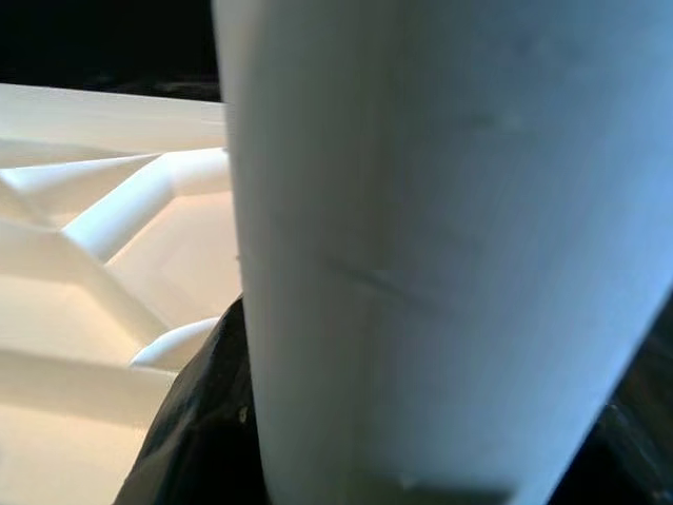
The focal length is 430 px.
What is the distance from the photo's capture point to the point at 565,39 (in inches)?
1.63

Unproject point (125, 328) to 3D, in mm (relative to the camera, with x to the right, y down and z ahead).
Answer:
(-76, 27, 154)

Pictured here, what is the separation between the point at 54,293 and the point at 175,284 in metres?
0.046

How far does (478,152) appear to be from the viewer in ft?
0.146

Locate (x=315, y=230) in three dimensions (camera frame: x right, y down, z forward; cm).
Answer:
(-0.3, -0.3, 5.2)

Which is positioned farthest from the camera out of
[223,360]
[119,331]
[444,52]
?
[119,331]

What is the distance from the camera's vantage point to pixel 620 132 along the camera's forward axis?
4.6 cm

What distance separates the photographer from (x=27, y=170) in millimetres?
244

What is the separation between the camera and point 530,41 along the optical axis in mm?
41

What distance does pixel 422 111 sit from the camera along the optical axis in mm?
43

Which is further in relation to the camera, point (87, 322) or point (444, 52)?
point (87, 322)

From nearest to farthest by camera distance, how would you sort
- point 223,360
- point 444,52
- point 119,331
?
point 444,52, point 223,360, point 119,331

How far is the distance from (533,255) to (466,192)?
0.012 m

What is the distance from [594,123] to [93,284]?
187 millimetres

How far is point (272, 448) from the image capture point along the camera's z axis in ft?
0.202

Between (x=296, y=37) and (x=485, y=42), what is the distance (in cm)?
1.9

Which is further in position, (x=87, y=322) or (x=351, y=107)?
(x=87, y=322)

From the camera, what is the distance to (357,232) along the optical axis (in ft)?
0.163

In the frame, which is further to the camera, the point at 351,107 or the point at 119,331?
the point at 119,331

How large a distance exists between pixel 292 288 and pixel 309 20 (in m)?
0.033

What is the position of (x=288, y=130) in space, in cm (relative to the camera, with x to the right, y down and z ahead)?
(-0.6, -1.4, 5.0)

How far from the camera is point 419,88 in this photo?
42 millimetres
